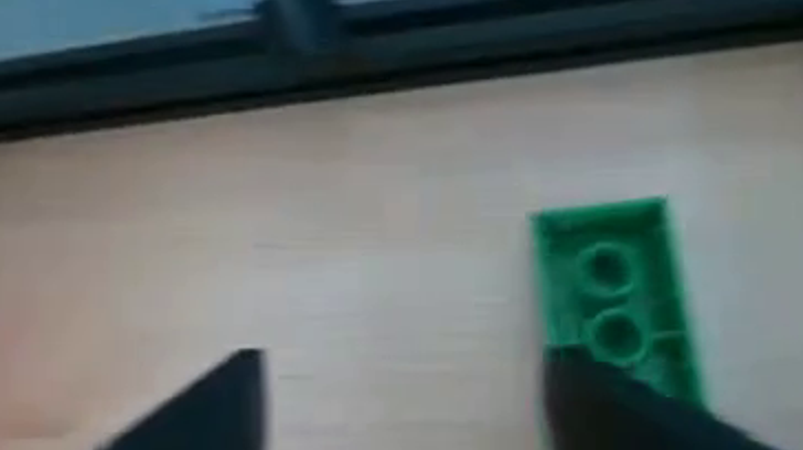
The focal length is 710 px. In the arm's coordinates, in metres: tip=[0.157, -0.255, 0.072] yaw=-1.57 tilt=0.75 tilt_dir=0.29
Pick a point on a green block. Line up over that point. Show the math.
Green block: at (612, 298)
Spot straight below the gripper: (459, 432)
Gap right in the image ≈ 0.036 m
Gap up in the image ≈ 0.028 m
Image right, in the arm's axes = (cos(yaw), sin(yaw)) = (cos(-1.57), sin(-1.57)) = (0.001, -1.000)
Image up, in the arm's axes = (-sin(yaw), cos(yaw)) = (1.000, 0.001)
Move = gap right × image right + gap up × image up = 0.036 × (0.001, -1.000) + 0.028 × (1.000, 0.001) = (0.028, -0.036) m
Target = tip + move = (0.157, -0.255) + (0.028, -0.036) = (0.185, -0.291) m
Distance to move = √(0.028² + (-0.036)²) = 0.046 m
Lined up already (within 0.02 m)? 0.046 ≥ 0.02, so no
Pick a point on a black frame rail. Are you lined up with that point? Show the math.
Black frame rail: at (371, 31)
Spot straight below the gripper: (459, 432)
Gap right in the image ≈ -0.018 m
Gap up in the image ≈ 0.108 m
Image right, in the arm's axes = (cos(yaw), sin(yaw)) = (cos(-1.57), sin(-1.57)) = (0.001, -1.000)
Image up, in the arm's axes = (-sin(yaw), cos(yaw)) = (1.000, 0.001)
Move = gap right × image right + gap up × image up = -0.018 × (0.001, -1.000) + 0.108 × (1.000, 0.001) = (0.108, 0.018) m
Target = tip + move = (0.157, -0.255) + (0.108, 0.018) = (0.265, -0.237) m
Distance to move = √(0.108² + 0.018²) = 0.109 m
Lined up (within 0.02 m)? 0.109 ≥ 0.02, so no
